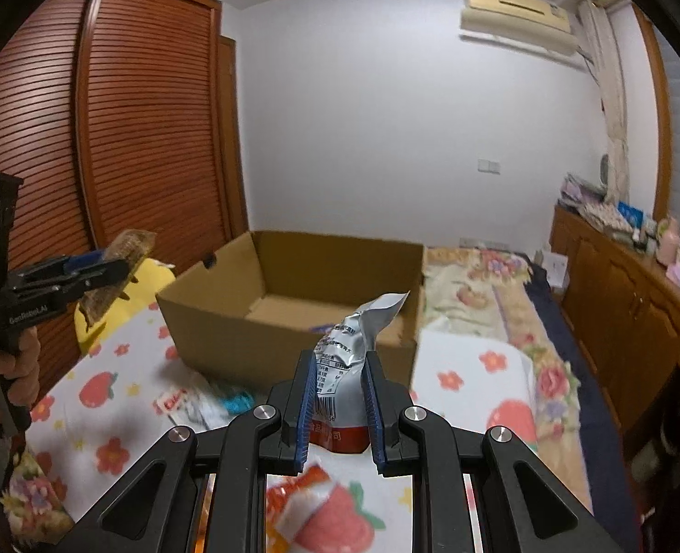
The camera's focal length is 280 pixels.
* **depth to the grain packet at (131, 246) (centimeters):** 18.1
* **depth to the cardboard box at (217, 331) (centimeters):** 27.3
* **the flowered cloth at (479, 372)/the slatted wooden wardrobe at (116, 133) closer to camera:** flowered cloth
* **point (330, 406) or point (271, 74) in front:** point (330, 406)
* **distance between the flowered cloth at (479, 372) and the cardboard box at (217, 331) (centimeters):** 32.6
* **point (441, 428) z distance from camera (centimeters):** 6.8
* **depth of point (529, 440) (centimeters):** 22.0
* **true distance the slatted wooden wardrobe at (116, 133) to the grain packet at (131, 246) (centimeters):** 83.8
